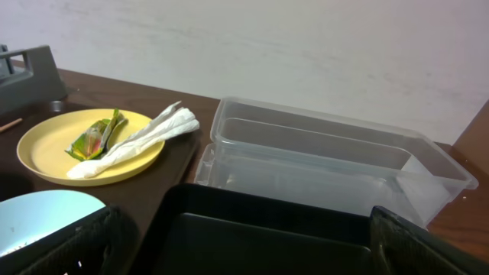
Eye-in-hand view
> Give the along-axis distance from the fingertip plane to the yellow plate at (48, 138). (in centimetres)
about 25.1 centimetres
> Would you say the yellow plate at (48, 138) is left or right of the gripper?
left
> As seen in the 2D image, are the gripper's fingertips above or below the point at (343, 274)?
above
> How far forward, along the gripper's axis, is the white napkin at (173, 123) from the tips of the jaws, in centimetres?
about 29.5 centimetres
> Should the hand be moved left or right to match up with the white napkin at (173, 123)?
left
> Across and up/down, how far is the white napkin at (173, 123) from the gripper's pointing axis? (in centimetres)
11.1 centimetres left, then 7.4 centimetres down
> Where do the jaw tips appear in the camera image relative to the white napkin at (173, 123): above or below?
below
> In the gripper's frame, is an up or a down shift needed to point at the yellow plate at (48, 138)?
down
